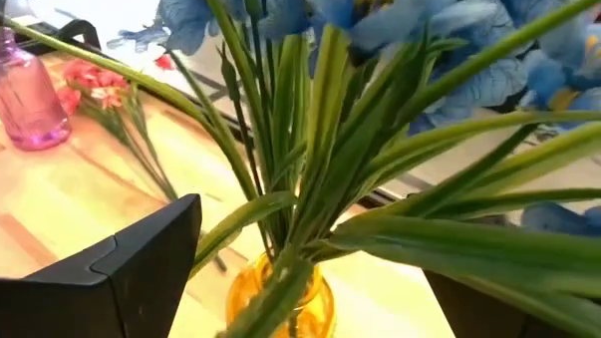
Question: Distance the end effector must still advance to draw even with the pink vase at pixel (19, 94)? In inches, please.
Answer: 10.1

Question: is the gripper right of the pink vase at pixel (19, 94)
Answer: Yes

